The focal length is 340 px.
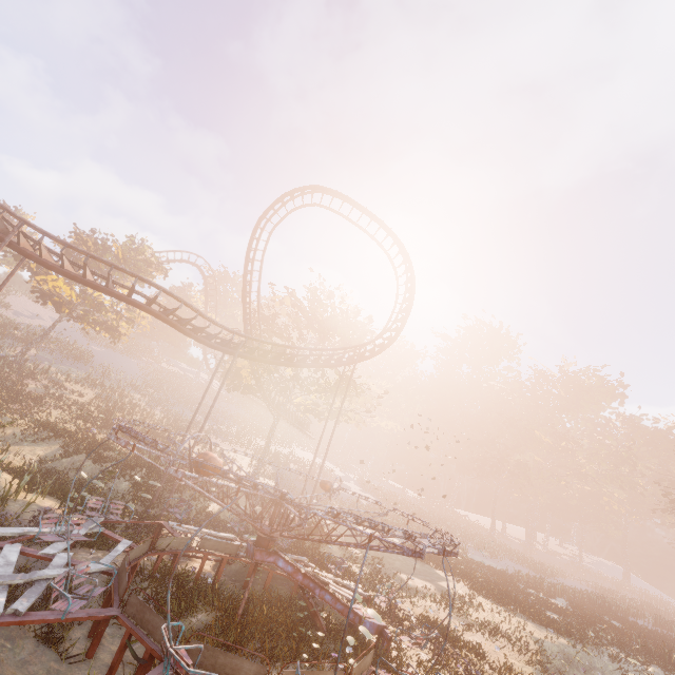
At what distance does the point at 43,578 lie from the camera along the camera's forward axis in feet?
22.7

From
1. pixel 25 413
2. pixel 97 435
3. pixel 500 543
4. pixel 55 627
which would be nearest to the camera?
pixel 55 627

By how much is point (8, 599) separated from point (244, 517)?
16.4 feet

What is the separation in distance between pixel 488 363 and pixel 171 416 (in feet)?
193

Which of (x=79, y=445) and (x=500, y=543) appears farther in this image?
(x=500, y=543)

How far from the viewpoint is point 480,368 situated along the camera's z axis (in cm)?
7200

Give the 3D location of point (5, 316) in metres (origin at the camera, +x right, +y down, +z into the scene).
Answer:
(-39.90, -2.47, 40.59)

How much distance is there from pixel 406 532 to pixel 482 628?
1392 cm

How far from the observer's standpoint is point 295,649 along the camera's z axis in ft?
29.3

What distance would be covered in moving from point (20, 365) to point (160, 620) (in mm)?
33891

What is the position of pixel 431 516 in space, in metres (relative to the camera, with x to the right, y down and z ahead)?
(13.97, 26.45, 49.94)

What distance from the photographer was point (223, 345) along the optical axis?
1906 centimetres

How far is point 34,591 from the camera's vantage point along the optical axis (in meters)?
6.51

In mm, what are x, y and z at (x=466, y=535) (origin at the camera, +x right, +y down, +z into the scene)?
(17765, 27191, 46406)

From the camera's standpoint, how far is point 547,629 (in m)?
17.6

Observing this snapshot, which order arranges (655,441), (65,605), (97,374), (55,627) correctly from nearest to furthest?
(65,605), (55,627), (97,374), (655,441)

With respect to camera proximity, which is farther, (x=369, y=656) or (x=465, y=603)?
(x=465, y=603)

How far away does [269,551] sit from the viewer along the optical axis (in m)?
9.39

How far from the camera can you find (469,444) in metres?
58.4

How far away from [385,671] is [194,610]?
5421 millimetres

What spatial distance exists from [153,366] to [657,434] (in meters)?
91.7

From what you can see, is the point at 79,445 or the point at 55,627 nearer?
the point at 55,627

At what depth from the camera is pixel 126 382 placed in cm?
4141
